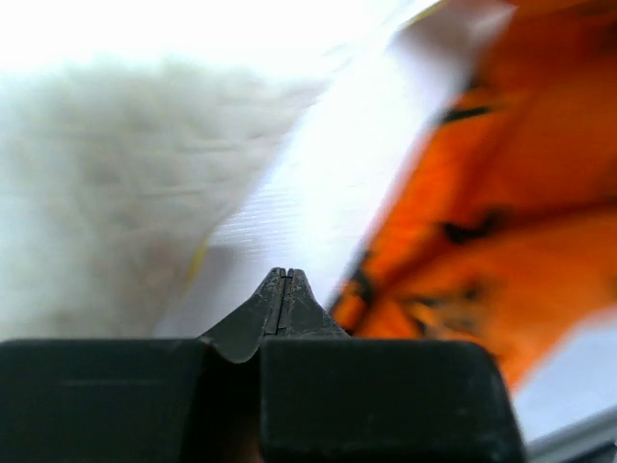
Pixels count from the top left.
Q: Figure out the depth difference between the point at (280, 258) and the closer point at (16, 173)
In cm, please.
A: 6.2
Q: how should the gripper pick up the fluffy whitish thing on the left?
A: pinch a fold and lift gently
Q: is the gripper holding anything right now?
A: no, it doesn't look like it's holding anything.
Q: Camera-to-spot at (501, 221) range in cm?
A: 20.9
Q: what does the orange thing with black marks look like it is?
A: a piece of crumpled cloth
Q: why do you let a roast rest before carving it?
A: so it keeps more of its juices
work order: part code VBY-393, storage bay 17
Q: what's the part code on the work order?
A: the part code is VBY-393.
